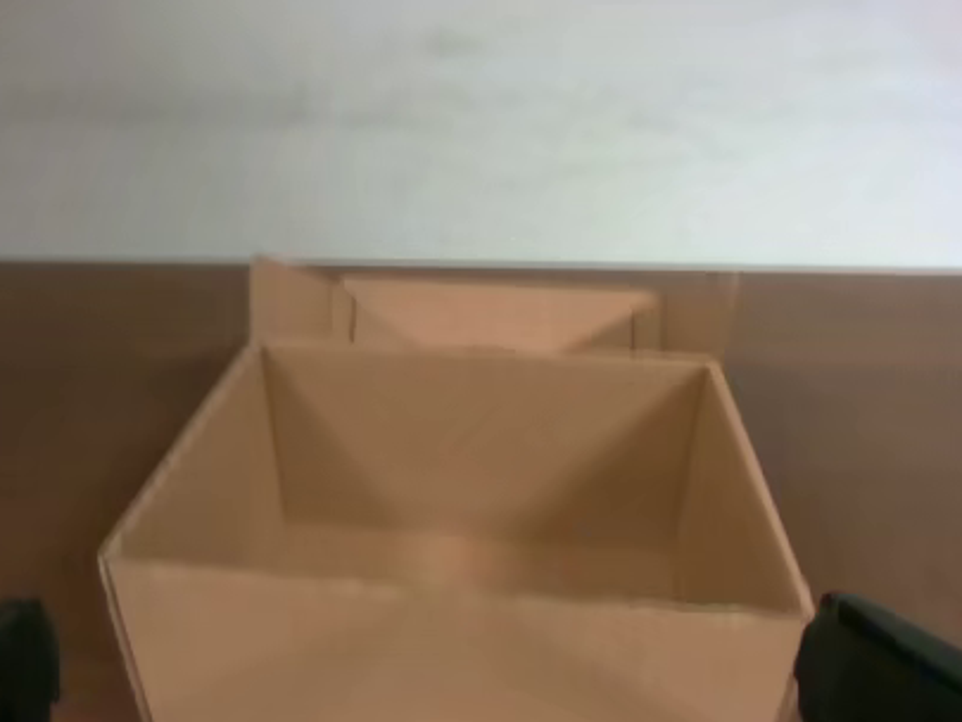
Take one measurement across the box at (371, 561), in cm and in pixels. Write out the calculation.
True size ≈ 19.2 cm
Edges: (103, 561), (792, 561)
Size in the image = 792 − 103 = 689 px
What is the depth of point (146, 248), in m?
0.659
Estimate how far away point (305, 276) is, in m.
0.409
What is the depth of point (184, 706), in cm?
24.5
